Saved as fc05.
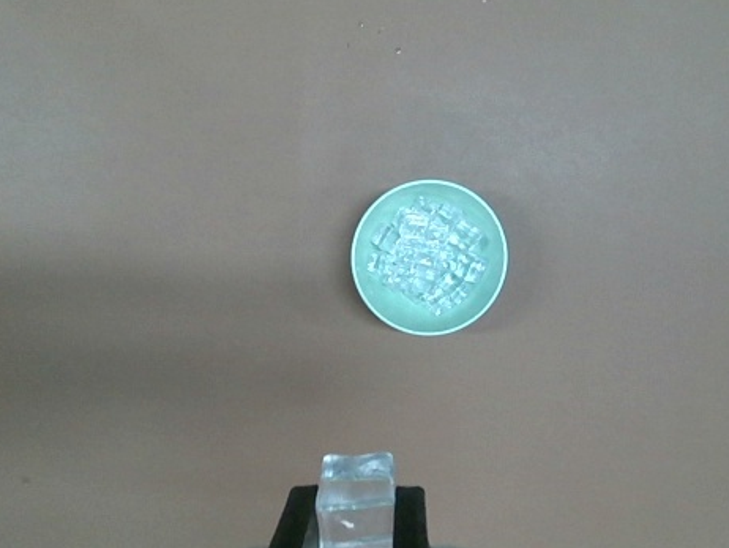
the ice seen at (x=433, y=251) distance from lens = 55.4 centimetres.
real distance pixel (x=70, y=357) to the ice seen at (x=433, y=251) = 36.8 centimetres.
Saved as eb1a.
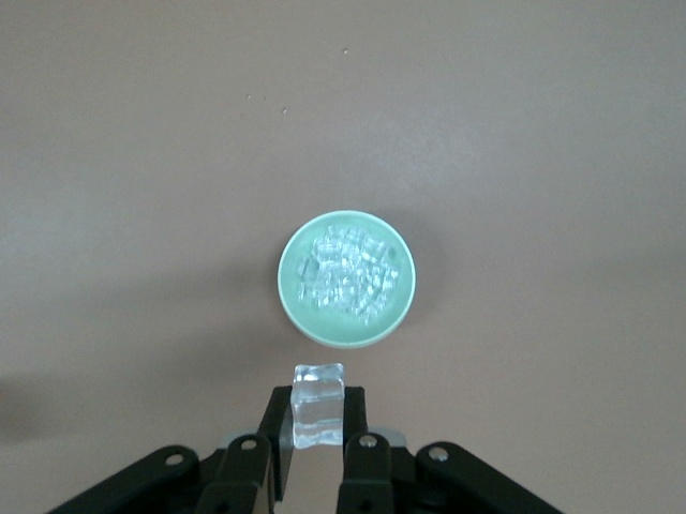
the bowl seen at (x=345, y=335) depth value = 43.2 centimetres.
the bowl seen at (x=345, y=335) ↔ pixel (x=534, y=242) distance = 22.9 centimetres.
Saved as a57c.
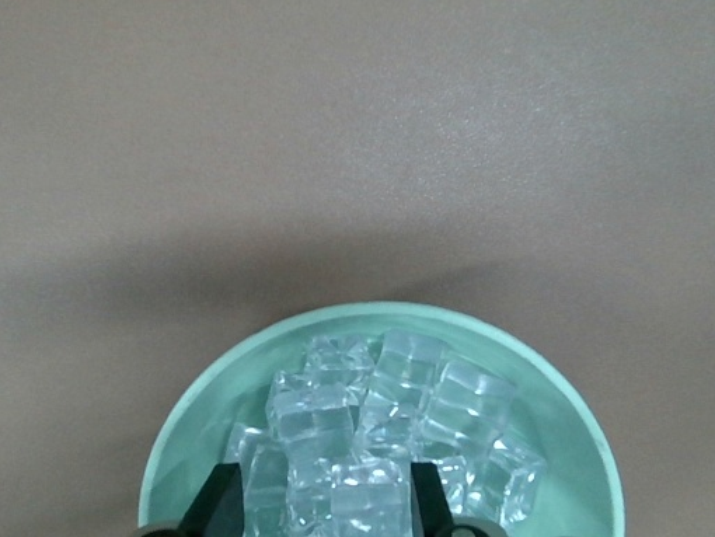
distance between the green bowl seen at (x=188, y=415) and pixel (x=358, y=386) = 5.2 centimetres.
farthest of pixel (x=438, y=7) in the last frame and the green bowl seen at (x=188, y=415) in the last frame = Pixel (x=438, y=7) in the last frame.
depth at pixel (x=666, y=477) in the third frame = 19.8 centimetres.
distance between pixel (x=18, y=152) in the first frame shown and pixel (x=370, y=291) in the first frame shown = 35.3 centimetres.
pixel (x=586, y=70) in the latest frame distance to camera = 18.4 centimetres.
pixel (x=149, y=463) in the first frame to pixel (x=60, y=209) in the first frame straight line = 26.2 centimetres.
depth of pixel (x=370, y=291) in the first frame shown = 54.7 centimetres.
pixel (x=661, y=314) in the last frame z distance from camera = 19.2 centimetres.
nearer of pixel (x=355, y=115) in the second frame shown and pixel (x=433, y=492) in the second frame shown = Pixel (x=433, y=492) in the second frame shown.
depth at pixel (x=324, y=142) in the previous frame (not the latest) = 44.1 centimetres.
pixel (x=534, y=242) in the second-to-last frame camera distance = 45.1 centimetres.
